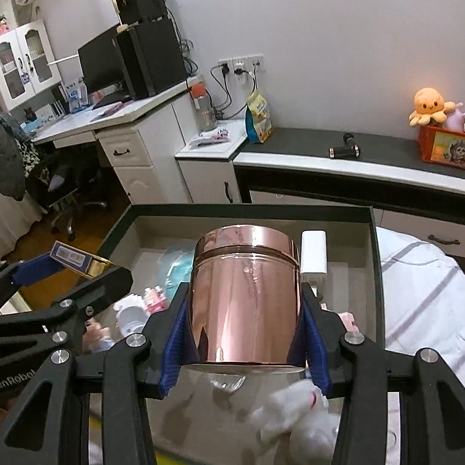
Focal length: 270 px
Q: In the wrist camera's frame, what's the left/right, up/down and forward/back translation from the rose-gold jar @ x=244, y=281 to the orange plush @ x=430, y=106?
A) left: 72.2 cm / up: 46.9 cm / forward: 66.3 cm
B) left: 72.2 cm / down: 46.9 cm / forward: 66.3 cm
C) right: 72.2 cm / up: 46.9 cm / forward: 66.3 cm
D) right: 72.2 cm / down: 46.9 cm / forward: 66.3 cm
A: C
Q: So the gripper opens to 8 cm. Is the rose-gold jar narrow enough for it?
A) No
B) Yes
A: B
